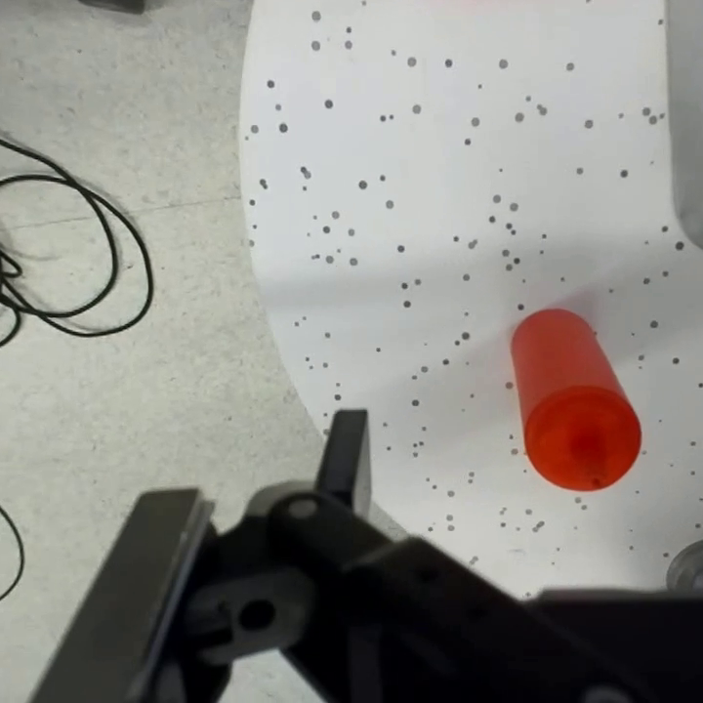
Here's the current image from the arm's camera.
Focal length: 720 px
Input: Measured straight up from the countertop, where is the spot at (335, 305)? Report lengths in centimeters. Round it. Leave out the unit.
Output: 0
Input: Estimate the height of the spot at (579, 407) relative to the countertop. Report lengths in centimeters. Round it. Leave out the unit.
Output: 9
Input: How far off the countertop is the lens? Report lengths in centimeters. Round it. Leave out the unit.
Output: 27
